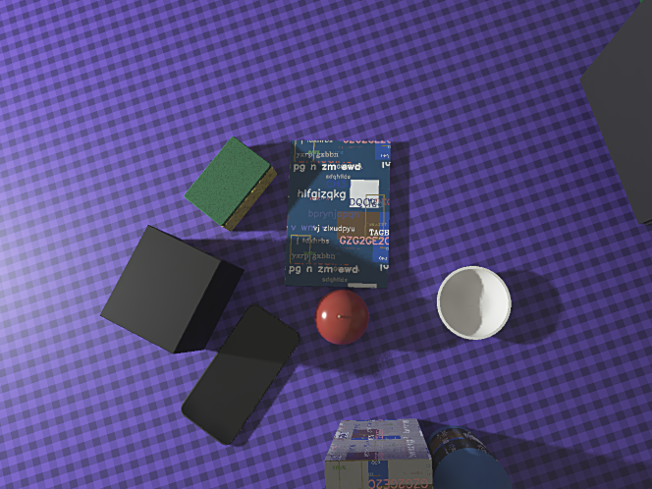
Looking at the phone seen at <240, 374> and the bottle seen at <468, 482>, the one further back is the phone.
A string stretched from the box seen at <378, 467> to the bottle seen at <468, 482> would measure 0.080 m.
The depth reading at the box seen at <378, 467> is 0.413 m.
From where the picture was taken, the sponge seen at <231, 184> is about 0.610 m away.
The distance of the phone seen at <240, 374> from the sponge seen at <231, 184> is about 0.220 m.
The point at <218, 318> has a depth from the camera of 0.620 m.
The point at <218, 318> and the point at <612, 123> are 0.507 m apart.
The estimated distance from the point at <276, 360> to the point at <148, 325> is 0.149 m.
